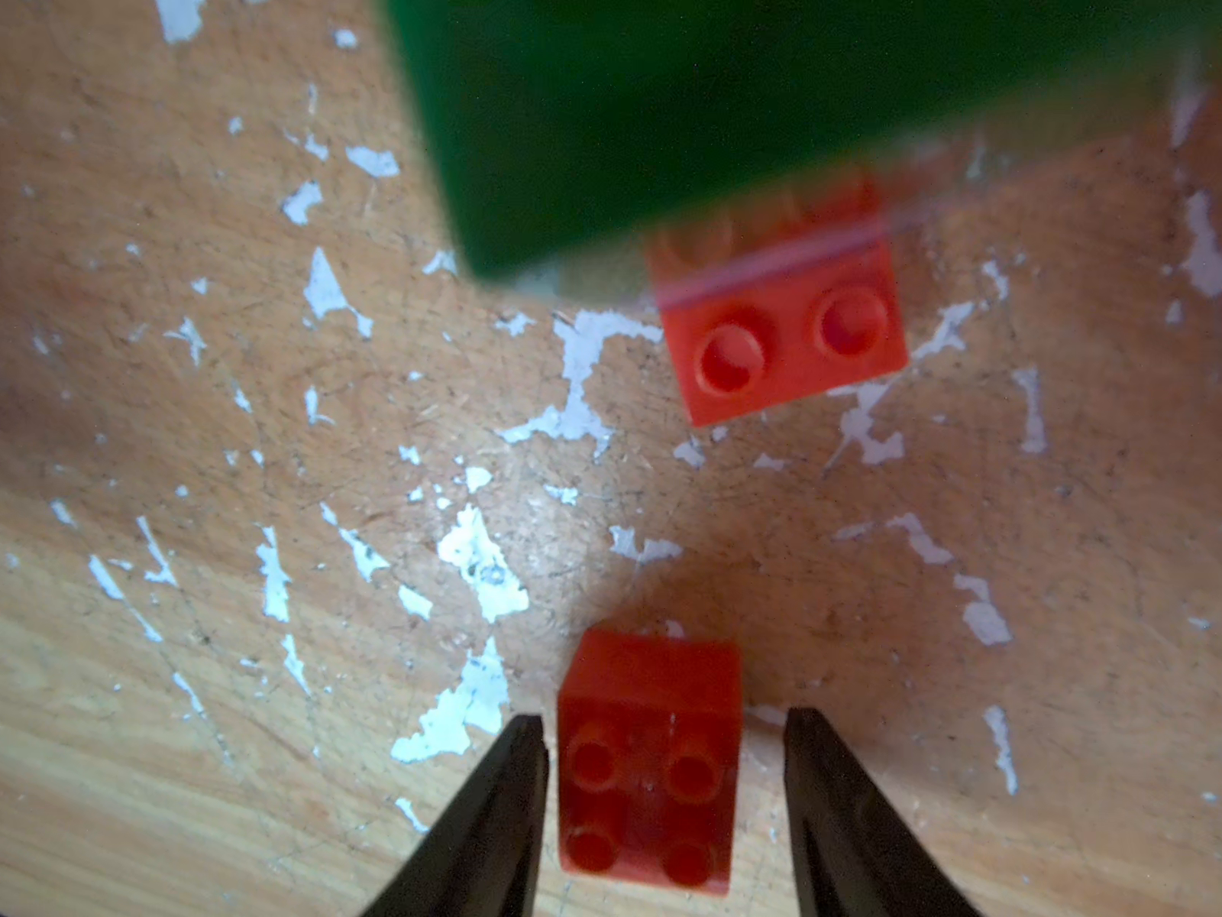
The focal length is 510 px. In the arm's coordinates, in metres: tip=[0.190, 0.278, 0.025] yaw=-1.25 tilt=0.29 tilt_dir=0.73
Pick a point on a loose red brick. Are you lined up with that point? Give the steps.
Loose red brick: pixel (651, 763)
Where the gripper would land: (668, 741)
Offset right in the image ≈ -0.002 m
Offset up in the image ≈ 0.003 m
Image right, in the arm's axes = (cos(yaw), sin(yaw)) = (cos(-1.25), sin(-1.25)) = (0.315, -0.949)
Image up, in the arm's axes = (-sin(yaw), cos(yaw)) = (0.949, 0.315)
Move = offset right × image right + offset up × image up = -0.002 × (0.315, -0.949) + 0.003 × (0.949, 0.315) = (0.002, 0.003) m
New position = tip + move = (0.190, 0.278) + (0.002, 0.003) = (0.192, 0.281) m
Length of the move = √(0.002² + 0.003²) = 0.004 m
Lined up (within 0.02 m)? 0.004 < 0.02, so yes
